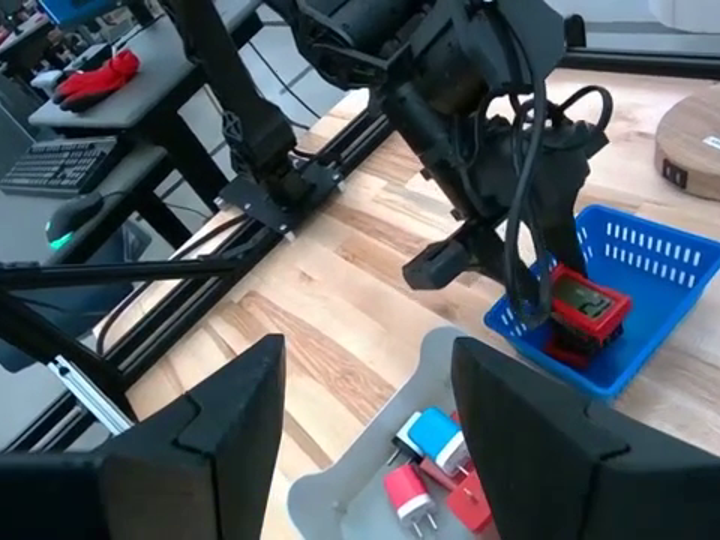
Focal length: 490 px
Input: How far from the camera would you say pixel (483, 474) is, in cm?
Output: 9.1cm
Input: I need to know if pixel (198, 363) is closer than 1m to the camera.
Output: yes
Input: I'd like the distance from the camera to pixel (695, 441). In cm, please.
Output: 35.8cm
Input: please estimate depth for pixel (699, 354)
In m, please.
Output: 0.394m
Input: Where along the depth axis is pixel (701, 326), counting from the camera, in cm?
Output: 40.7cm
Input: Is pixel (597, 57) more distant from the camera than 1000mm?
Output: no
